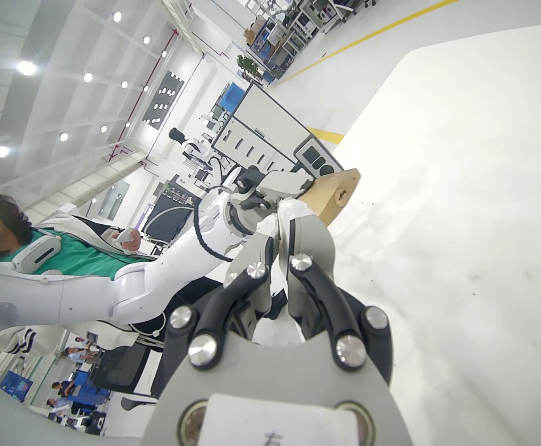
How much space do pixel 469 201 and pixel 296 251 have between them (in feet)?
0.82

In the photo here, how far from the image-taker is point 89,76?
3.40 meters

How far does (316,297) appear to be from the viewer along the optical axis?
0.08 metres

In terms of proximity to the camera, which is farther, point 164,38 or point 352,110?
point 164,38

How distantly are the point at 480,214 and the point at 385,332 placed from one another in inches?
9.59

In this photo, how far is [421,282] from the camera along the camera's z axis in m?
0.23

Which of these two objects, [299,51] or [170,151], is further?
[170,151]

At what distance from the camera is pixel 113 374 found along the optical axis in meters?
1.20

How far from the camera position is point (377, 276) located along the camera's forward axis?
27.6 centimetres

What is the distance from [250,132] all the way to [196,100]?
14.711 ft

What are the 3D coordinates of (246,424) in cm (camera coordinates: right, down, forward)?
(-0.6, 4.9, 4.4)

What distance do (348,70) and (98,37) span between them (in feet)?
13.69

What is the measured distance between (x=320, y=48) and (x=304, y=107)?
1.84 meters

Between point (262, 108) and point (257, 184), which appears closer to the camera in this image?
point (257, 184)

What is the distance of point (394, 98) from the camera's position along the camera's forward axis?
16.33 inches

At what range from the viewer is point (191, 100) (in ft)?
17.22

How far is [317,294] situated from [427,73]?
50.0 centimetres

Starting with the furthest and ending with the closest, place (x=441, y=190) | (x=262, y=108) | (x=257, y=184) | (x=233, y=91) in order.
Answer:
1. (x=233, y=91)
2. (x=262, y=108)
3. (x=441, y=190)
4. (x=257, y=184)

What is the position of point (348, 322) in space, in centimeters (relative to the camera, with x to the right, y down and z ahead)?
(2.4, 3.5, 6.3)

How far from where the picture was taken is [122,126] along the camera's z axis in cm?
508.3

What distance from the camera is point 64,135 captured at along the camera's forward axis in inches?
140.87

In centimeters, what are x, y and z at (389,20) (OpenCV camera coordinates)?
(131.6, -216.9, 212.8)

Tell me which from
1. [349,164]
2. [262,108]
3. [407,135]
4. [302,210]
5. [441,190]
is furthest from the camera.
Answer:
[262,108]
